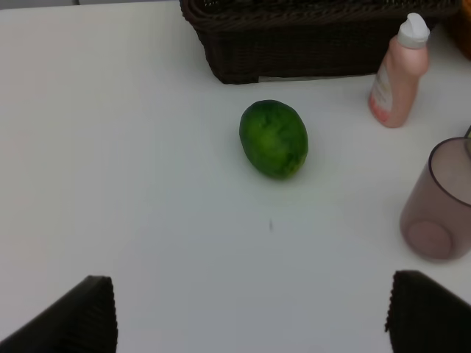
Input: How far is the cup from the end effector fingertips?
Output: 259 millimeters.
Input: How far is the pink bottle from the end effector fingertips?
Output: 378 millimeters.
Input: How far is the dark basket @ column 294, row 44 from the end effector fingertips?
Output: 405 millimeters.
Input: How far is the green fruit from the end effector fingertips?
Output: 305 millimeters.
